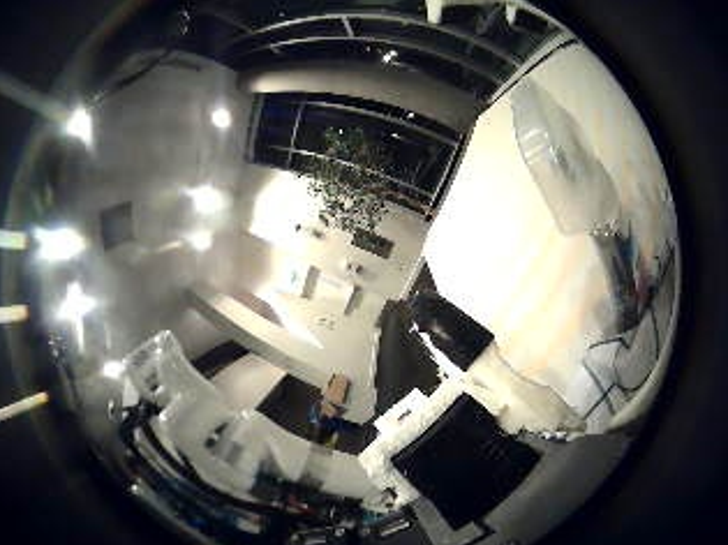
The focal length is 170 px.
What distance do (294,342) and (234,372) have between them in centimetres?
196.2

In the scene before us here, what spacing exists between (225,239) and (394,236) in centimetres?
392.0

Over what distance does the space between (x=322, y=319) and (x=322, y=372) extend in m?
1.449

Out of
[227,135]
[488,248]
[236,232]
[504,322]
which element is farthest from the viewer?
[236,232]

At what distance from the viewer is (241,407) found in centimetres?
242.9

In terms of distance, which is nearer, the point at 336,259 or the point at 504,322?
the point at 504,322

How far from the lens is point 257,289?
4.171 meters

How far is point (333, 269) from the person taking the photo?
348.6 cm

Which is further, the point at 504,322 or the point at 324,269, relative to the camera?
the point at 324,269

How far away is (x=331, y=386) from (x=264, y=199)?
3784mm

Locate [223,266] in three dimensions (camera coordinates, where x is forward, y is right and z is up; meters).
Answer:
(3.678, -3.561, 0.140)

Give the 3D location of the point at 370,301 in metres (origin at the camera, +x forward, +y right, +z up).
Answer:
(3.946, 0.159, -0.654)

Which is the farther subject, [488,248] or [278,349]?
[278,349]

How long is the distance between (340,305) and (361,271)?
110.0 centimetres

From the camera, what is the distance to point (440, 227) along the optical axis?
0.870 m

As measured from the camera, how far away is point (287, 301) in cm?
408.3

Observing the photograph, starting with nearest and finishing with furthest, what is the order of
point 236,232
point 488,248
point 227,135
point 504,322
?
point 504,322
point 488,248
point 227,135
point 236,232

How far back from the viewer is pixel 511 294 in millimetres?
270

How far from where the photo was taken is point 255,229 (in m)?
3.544

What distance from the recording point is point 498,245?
361 mm

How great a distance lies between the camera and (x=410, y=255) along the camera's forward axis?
312.8 cm

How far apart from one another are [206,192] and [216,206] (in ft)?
1.398

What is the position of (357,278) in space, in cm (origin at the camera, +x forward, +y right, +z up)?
(345.7, -13.5, -11.5)
